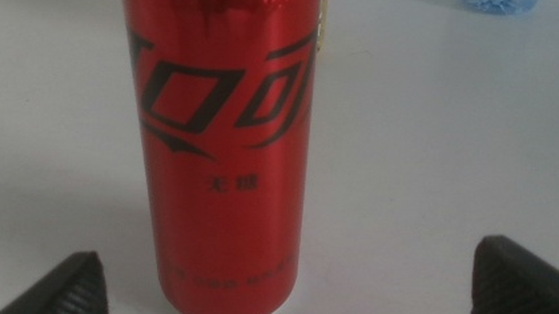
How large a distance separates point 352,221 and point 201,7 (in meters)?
0.167

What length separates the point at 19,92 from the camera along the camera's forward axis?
0.364 metres

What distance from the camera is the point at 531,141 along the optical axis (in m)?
0.342

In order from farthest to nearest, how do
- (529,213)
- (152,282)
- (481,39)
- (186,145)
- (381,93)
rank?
1. (481,39)
2. (381,93)
3. (529,213)
4. (152,282)
5. (186,145)

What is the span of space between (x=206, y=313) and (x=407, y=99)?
20.7 centimetres

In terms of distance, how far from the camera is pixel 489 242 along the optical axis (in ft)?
0.368

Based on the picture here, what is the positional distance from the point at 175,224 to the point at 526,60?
0.315 meters

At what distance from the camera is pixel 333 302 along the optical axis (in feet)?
0.808

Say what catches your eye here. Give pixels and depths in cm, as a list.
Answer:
- can (222,108): 15.8 cm

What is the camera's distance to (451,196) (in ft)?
0.988

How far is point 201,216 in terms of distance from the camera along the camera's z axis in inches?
7.45

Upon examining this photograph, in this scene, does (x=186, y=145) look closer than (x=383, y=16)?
Yes

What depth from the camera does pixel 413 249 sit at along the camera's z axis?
10.69 inches

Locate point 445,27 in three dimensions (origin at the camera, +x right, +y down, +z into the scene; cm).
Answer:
(12.7, -9.9, 45.9)

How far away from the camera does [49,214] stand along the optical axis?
0.920 feet

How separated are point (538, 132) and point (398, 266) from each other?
14.5 centimetres

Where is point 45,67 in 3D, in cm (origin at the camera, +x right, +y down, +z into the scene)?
(-15.1, -5.8, 38.9)

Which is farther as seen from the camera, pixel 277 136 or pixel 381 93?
pixel 381 93
